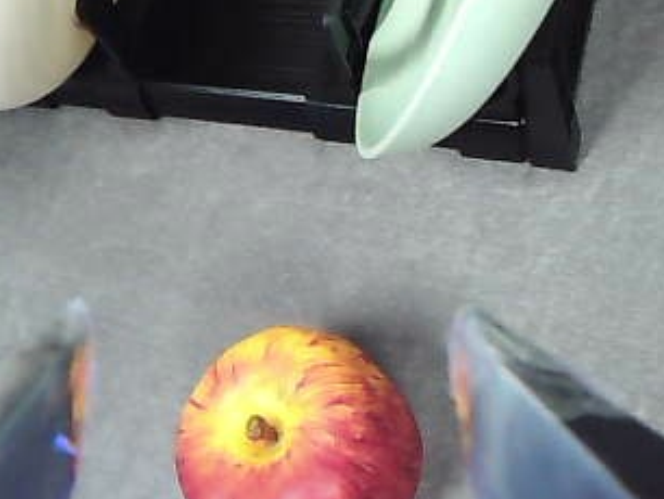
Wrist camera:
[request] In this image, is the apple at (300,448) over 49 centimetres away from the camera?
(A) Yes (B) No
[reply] (B)
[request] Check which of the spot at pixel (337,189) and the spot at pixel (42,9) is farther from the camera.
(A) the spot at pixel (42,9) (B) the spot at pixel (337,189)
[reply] (B)
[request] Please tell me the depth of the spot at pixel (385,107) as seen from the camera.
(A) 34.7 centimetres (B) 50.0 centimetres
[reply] (A)
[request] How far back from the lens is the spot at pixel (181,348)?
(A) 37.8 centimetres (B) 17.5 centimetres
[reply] (A)
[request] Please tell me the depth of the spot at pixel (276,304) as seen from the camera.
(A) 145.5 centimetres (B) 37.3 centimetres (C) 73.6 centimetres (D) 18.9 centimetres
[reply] (B)
